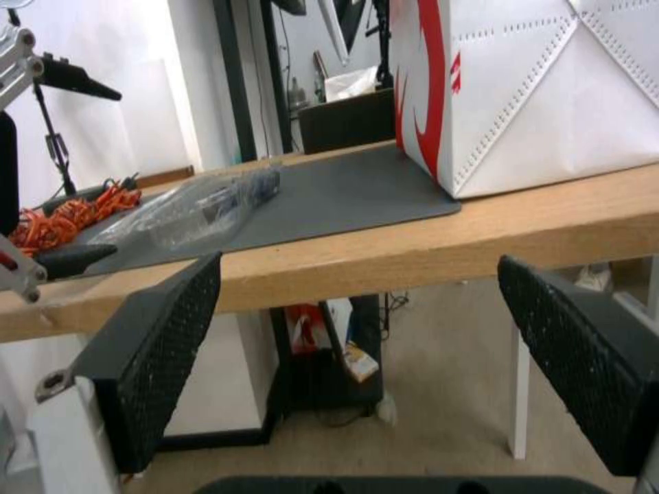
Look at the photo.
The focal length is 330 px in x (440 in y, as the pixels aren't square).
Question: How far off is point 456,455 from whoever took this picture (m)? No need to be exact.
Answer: 1.02 m

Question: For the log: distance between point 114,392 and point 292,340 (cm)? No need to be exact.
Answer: 139 cm

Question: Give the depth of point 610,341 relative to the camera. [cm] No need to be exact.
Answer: 8 cm

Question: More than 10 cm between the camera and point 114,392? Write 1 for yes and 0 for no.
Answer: 0

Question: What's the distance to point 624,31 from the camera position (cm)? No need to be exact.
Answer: 25 cm

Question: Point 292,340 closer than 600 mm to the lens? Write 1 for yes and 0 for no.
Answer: 0

